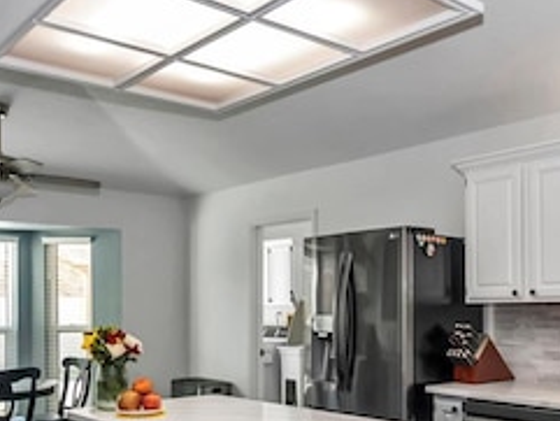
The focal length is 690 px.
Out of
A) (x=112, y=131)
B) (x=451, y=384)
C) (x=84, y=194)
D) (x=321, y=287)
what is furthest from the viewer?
(x=84, y=194)

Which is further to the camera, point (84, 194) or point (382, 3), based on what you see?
point (84, 194)

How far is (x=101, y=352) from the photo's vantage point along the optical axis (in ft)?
10.4

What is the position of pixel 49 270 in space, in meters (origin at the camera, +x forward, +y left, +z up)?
(7.10, 2.21, -0.64)

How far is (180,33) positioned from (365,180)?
2.64m

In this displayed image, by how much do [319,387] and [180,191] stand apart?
314 cm

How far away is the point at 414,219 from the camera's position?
15.3ft

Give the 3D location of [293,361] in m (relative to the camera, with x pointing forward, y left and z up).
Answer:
(5.24, -0.12, -1.17)

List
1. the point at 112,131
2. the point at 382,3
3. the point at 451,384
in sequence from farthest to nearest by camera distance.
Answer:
the point at 112,131 → the point at 451,384 → the point at 382,3

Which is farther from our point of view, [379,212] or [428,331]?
[379,212]

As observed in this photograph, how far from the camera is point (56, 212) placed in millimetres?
6410

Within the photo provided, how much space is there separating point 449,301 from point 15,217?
3960 millimetres

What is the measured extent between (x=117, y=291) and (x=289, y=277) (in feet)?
5.90

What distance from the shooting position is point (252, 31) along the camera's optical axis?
2580mm

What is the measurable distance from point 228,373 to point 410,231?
3.07 metres

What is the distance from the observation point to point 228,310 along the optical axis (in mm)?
6386

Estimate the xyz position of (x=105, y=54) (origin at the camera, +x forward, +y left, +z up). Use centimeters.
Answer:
(289, 65, 57)

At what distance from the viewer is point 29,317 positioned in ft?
23.1

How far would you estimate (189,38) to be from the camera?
8.78 feet

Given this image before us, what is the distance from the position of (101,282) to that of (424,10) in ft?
16.7

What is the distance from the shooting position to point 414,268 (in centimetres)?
377

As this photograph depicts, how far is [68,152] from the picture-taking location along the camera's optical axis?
18.6ft

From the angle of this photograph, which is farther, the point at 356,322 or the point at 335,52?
the point at 356,322
